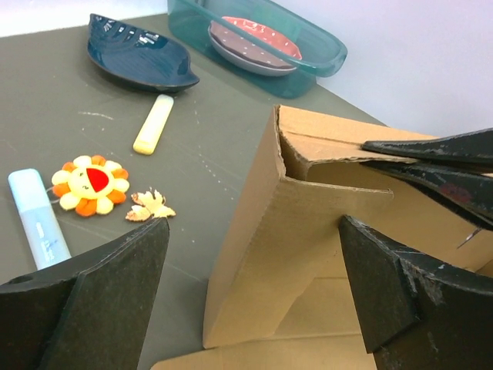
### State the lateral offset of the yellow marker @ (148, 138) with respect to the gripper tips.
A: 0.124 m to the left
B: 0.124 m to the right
A: 0.124 m to the left

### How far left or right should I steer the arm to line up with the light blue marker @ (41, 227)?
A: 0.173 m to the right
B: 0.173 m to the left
B: 0.173 m to the left

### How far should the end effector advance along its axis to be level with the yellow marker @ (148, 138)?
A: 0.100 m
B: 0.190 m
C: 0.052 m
B: 0.190 m

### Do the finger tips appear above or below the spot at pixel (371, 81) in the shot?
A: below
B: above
A: below

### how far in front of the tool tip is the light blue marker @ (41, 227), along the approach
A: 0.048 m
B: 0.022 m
A: 0.048 m

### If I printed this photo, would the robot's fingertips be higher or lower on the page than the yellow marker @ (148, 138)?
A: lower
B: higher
A: lower

